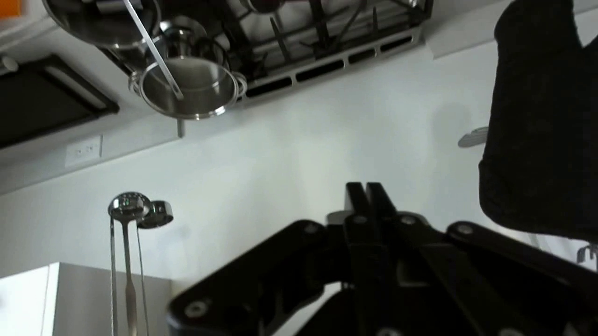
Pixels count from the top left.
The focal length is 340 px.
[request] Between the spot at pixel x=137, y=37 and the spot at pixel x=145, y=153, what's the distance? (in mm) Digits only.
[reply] 481
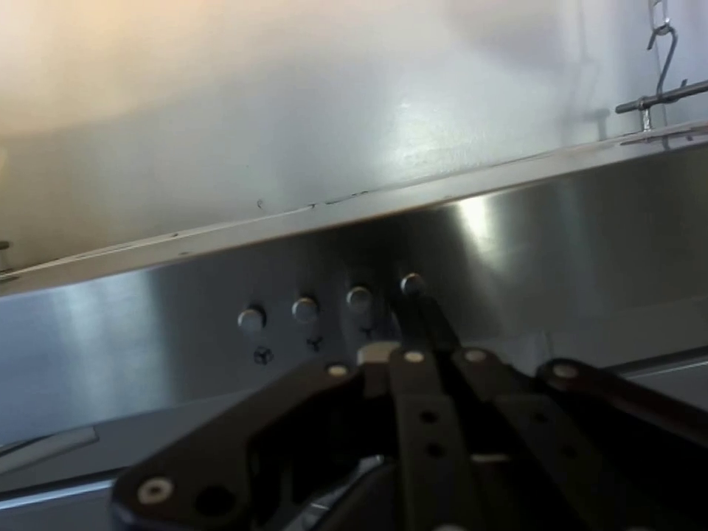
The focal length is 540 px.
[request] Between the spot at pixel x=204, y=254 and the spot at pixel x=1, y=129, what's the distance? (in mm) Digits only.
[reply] 666
